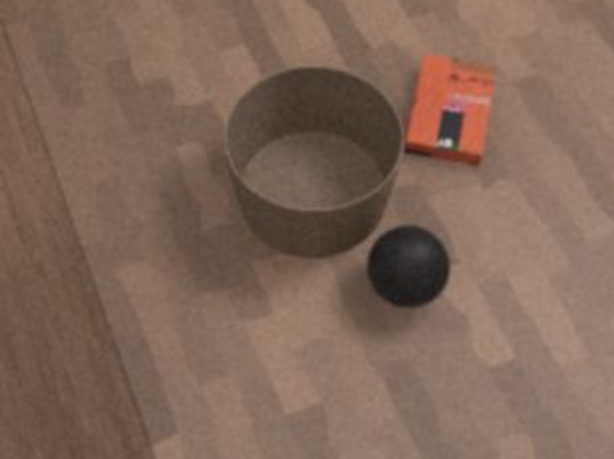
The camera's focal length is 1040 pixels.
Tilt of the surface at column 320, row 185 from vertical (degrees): 90 deg
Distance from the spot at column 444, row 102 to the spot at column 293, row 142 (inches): 4.8 in
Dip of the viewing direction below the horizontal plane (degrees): 59 deg
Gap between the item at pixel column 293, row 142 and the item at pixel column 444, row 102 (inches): 0.9 in
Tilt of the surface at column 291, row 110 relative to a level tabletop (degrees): 84 deg
